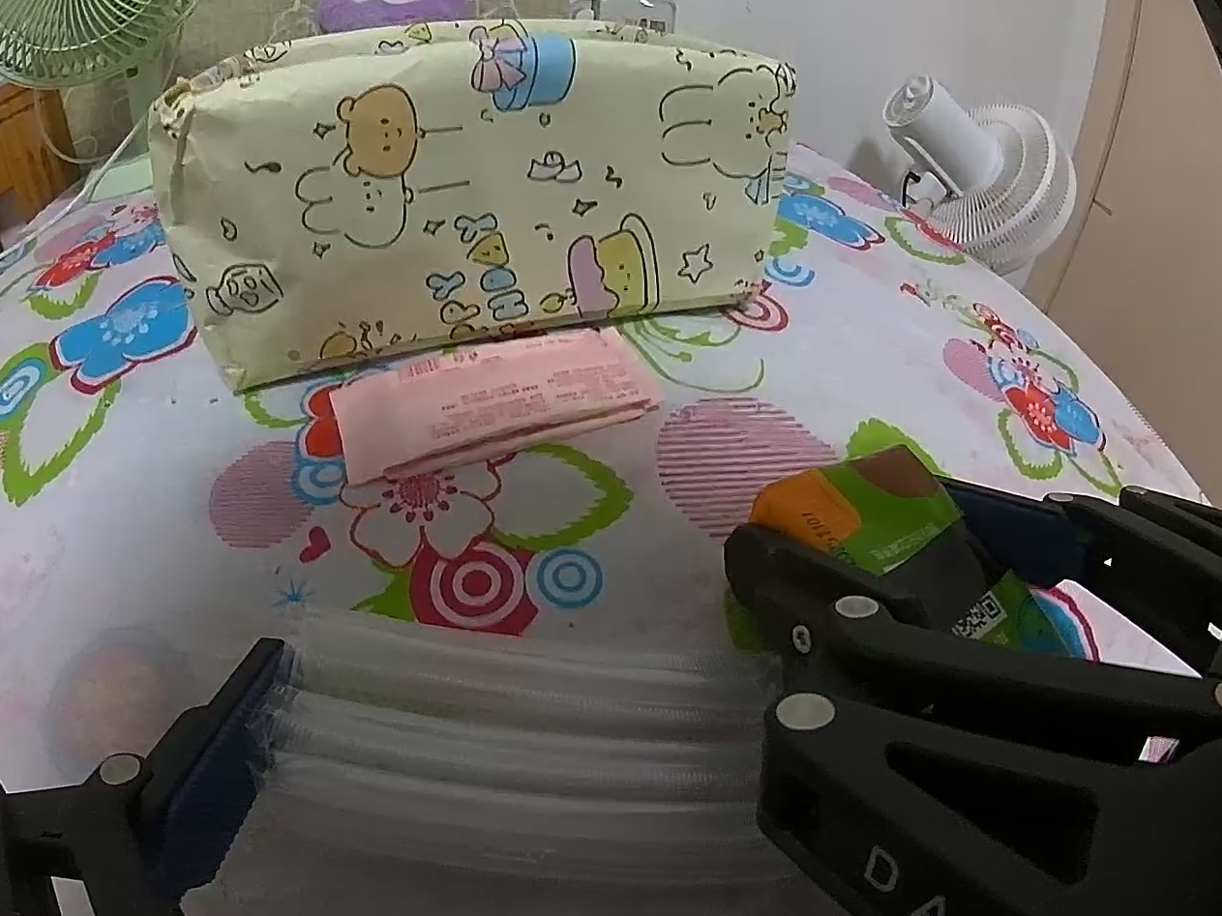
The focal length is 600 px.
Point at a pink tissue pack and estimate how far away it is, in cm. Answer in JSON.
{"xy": [480, 401], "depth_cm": 16.2}
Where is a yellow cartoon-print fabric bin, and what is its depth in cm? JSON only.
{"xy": [372, 192], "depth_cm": 13.6}
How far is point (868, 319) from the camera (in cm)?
22.0
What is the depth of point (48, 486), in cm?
14.8
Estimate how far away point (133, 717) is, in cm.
10.4
